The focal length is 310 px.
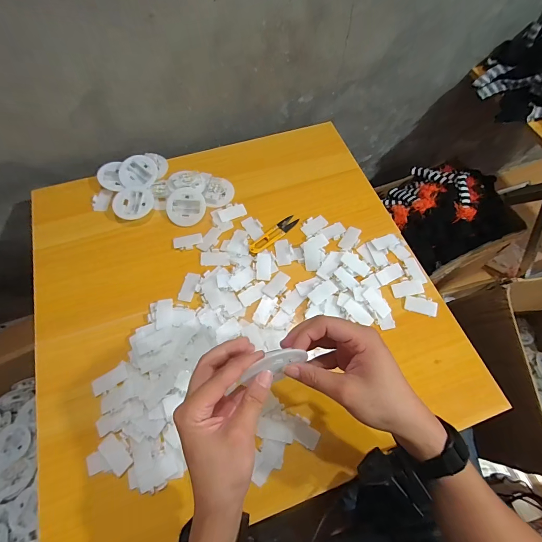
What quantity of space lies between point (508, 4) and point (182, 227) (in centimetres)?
78.3

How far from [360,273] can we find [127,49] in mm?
503

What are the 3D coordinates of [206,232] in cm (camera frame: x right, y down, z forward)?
(-11.1, -6.5, 53.5)

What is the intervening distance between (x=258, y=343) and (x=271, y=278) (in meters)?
0.107

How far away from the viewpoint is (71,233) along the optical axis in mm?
525

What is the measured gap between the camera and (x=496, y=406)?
16.46 inches

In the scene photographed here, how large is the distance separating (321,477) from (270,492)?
0.063 meters

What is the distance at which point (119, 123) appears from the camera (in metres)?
0.581

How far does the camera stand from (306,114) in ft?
2.274

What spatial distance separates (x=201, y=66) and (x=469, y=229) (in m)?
0.685

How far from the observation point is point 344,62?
62.3cm

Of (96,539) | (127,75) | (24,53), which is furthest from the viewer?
(127,75)

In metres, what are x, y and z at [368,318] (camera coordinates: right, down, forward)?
(0.145, 0.071, 0.469)

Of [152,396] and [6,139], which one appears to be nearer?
[152,396]

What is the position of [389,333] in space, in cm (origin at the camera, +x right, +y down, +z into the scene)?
(17.7, 9.3, 46.9)

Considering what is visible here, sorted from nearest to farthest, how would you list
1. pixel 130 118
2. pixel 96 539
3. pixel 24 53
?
1. pixel 96 539
2. pixel 24 53
3. pixel 130 118

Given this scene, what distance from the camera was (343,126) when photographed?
763mm

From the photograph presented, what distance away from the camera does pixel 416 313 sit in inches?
18.82

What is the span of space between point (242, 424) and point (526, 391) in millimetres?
431

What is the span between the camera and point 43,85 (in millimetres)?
480

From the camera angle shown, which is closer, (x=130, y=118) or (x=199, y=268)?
(x=199, y=268)

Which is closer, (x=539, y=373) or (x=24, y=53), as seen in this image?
(x=24, y=53)

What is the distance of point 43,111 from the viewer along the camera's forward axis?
516mm
